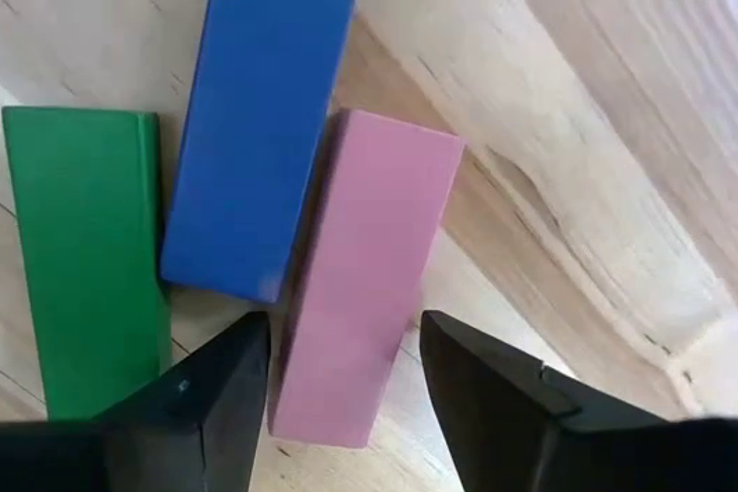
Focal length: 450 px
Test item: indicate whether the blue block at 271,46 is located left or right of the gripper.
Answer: left
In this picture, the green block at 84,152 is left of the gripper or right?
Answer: left
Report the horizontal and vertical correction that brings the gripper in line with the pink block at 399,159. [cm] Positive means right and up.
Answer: (+0.6, +4.2)
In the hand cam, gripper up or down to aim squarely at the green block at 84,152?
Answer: up
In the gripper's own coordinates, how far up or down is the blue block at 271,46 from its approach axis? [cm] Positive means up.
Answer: +6.1
